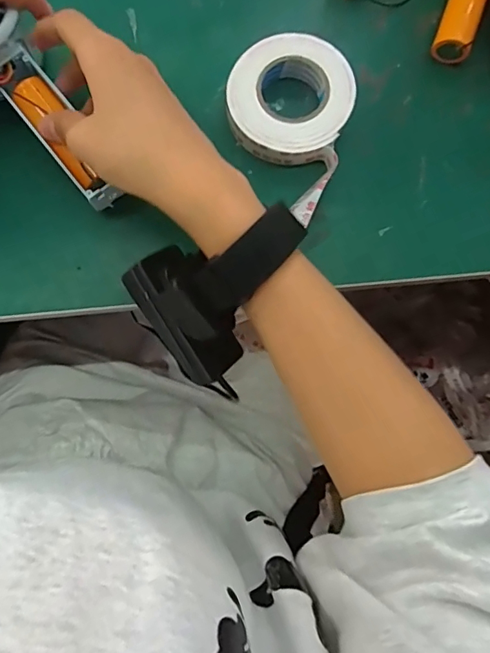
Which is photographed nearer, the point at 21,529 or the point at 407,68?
the point at 21,529

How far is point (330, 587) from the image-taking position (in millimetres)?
217

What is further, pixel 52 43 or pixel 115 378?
pixel 115 378

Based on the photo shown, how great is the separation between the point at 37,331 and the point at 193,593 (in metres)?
0.359

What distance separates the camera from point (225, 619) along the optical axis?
18.4 centimetres

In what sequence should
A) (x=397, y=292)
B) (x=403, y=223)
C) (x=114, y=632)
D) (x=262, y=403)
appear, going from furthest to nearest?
(x=397, y=292) > (x=262, y=403) > (x=403, y=223) > (x=114, y=632)

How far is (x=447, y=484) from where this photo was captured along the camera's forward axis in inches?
8.51

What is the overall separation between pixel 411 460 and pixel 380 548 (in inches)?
1.48

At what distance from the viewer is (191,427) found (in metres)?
0.398

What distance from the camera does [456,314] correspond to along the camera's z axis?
0.825 m

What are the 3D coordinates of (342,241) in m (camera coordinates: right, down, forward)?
(0.058, -0.053, 0.290)

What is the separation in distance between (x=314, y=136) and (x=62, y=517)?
0.773ft

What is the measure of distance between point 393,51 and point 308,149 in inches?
3.86

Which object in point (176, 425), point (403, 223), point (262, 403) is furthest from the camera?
point (262, 403)

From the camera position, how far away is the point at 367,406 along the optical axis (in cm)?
23.0

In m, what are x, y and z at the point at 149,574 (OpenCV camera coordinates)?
(-0.037, 0.092, 0.190)

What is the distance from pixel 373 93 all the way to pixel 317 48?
47 mm

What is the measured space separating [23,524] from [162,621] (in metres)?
0.071

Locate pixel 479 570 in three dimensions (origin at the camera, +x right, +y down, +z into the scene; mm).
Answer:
(84, 86, 191)

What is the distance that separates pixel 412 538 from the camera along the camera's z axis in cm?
20.4

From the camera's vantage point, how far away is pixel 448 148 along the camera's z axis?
299mm

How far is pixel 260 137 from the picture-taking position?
0.273m

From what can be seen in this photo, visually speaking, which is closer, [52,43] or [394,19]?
[52,43]
